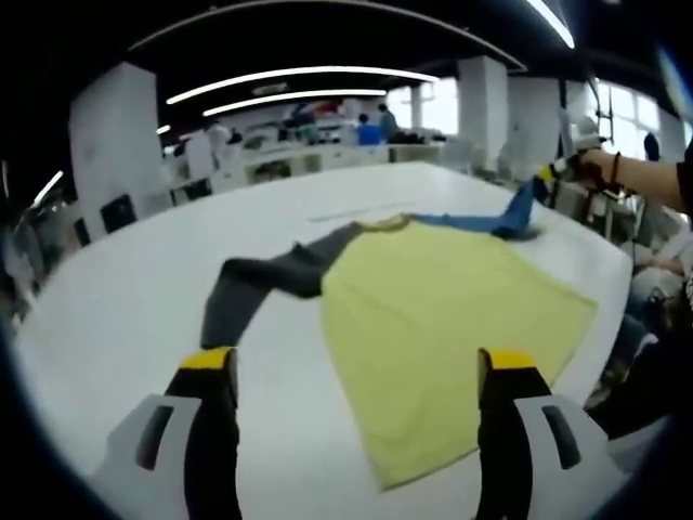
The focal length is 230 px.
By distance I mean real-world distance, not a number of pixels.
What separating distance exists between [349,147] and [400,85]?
16.309ft

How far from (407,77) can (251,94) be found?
4201 mm

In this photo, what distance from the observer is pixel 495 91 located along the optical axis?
2.89 metres

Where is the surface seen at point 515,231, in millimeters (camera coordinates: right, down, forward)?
(368, -53, 431)

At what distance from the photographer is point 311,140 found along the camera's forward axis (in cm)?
497.0

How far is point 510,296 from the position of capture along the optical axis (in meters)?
0.26

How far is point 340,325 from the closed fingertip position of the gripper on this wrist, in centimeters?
13.4

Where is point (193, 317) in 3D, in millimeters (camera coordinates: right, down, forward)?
(-233, 92, 263)

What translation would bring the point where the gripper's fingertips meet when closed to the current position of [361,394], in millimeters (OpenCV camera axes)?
(8, 75, 54)

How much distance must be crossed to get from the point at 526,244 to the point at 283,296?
466 millimetres

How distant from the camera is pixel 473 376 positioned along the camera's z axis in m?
0.18

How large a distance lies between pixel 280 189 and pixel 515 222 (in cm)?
80.0

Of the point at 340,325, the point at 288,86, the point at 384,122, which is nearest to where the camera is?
the point at 340,325

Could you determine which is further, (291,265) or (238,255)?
(238,255)

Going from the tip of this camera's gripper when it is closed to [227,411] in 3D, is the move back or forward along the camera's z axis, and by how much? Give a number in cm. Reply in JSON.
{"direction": "back", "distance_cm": 6.3}

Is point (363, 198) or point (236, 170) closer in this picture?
point (363, 198)

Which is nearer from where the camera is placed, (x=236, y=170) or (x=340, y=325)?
(x=340, y=325)

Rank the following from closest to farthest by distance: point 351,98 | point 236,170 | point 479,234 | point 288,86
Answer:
point 479,234 → point 236,170 → point 288,86 → point 351,98

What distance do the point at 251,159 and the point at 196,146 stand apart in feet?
2.10

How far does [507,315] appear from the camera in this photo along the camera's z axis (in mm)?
234

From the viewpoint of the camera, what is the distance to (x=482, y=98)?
9.997 ft

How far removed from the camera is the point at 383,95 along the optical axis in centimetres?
568.1

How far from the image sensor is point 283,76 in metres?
4.14

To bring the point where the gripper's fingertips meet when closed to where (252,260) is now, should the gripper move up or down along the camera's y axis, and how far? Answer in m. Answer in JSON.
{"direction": "up", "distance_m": 0.041}

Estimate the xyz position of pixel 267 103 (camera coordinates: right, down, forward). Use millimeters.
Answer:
(-2408, -4183, 5062)

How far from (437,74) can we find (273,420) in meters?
6.49

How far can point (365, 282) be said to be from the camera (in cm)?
31.5
